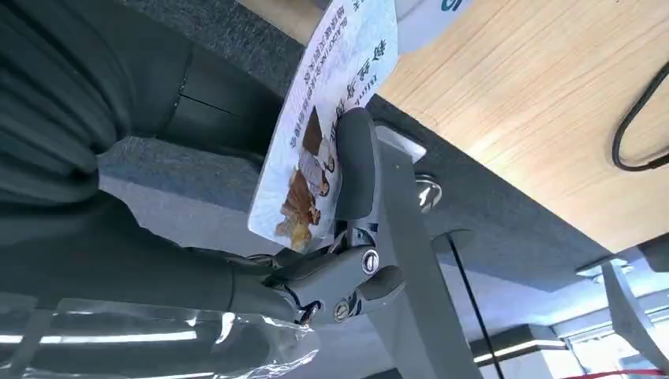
Prompt: Compute the depth of point (614,186) in camera coordinates. Answer in a sentence.
Response: It's 0.31 metres away.

Prompt: What depth would a depth sensor at the camera report for point (595,159)? Answer in a sentence.
Response: It's roughly 0.27 metres from the lens.

Prompt: Checking: how far is point (175,220) from my camera right now? Tell me briefly.
Response: 1.61 metres or so.

Prompt: how much further is point (193,162) than point (562,190) from the cam
Tell me briefly.
Response: About 1.05 metres.

Prompt: Check which of point (162,147) and point (190,226) is farther from the camera. Answer in a sentence.
Response: Point (190,226), it's more distant.

